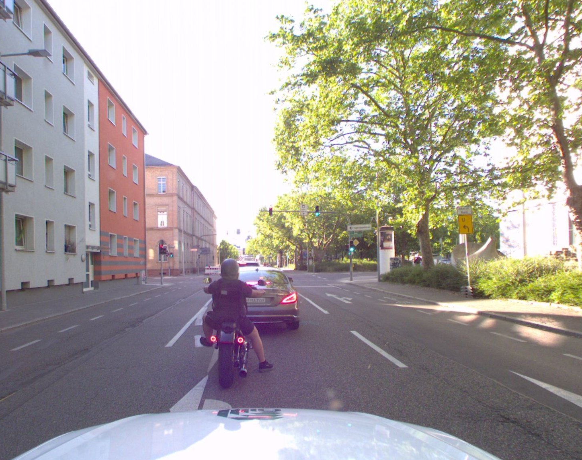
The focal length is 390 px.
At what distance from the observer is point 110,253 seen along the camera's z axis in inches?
911

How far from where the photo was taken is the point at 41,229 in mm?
14901

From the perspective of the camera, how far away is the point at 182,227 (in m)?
50.6

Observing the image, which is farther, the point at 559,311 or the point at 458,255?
the point at 458,255

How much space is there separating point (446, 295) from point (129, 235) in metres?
20.3

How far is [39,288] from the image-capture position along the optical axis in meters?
14.8

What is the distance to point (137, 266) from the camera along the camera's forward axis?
91.8 feet

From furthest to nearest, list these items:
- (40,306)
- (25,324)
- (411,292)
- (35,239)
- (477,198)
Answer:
(477,198) → (411,292) → (35,239) → (40,306) → (25,324)

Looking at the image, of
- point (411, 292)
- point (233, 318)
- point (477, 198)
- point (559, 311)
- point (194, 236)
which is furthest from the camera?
point (194, 236)

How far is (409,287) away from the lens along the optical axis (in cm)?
2103

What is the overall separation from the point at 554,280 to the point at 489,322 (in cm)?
356

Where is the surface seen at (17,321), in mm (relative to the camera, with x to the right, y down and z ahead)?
(-7794, 2525, 10016)

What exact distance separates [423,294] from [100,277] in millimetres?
16954

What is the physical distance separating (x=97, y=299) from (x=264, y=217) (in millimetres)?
60051

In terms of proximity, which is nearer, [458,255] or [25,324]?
[25,324]

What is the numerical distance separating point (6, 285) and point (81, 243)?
20.9 feet

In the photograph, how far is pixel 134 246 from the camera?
27.8m

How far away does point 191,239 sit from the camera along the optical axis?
58.6 metres

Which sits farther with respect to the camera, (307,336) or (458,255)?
(458,255)

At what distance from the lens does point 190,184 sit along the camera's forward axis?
58.1m

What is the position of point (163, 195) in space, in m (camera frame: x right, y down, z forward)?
(-16.17, -4.24, 47.48)

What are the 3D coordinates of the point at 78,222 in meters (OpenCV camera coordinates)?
(-10.64, -0.36, 18.28)

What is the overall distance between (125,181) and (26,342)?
66.2 feet
